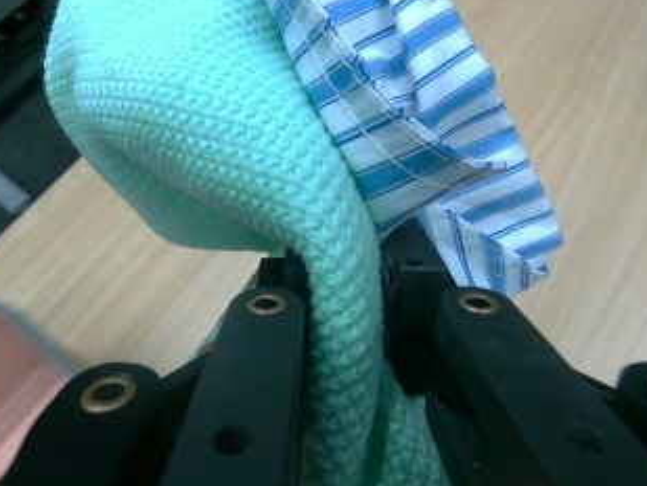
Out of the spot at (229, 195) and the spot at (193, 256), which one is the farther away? the spot at (193, 256)
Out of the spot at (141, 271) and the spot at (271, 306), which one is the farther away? the spot at (141, 271)
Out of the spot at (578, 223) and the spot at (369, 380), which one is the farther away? the spot at (578, 223)
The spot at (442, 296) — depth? 8.0 centimetres
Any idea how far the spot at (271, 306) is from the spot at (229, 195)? 2.2 centimetres
